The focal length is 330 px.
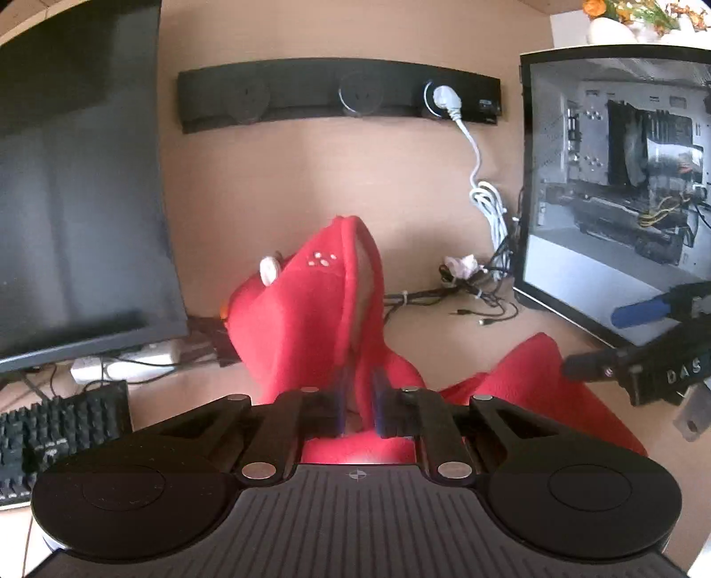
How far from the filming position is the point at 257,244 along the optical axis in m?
0.429

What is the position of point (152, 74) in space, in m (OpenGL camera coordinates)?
(-0.210, 0.232, -0.239)

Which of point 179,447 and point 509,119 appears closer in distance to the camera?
point 179,447

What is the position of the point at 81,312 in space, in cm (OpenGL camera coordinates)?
(-30.5, -1.4, -28.2)

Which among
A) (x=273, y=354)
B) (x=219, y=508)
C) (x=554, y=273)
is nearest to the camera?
(x=219, y=508)

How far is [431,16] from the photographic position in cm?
35.8

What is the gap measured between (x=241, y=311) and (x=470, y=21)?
0.542 m

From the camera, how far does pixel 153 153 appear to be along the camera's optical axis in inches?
10.68

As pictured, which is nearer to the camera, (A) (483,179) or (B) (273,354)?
(B) (273,354)

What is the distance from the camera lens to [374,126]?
16.36 inches

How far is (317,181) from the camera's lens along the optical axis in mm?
424

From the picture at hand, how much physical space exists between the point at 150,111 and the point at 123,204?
0.100 m

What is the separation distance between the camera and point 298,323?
0.281 m

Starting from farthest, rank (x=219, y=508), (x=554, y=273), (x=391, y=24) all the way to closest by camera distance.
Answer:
(x=554, y=273), (x=391, y=24), (x=219, y=508)

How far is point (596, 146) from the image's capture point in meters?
0.316

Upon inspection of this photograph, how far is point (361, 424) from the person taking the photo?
29.2cm

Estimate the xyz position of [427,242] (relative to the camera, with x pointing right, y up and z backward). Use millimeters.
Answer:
(108, 89, -510)

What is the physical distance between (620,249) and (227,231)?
0.507 m

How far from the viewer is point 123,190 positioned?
27.2 cm

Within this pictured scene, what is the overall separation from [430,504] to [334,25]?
0.491 metres

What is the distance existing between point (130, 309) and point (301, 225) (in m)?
0.243

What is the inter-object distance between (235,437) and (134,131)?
1.093 ft
